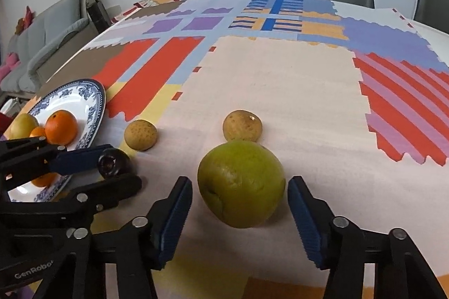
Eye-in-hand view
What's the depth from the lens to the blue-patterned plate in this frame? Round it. 9 inches
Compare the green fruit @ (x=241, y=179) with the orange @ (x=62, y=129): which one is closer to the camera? the green fruit
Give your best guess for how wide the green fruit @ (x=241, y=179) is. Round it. 2 inches
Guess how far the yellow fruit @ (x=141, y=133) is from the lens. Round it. 6 inches
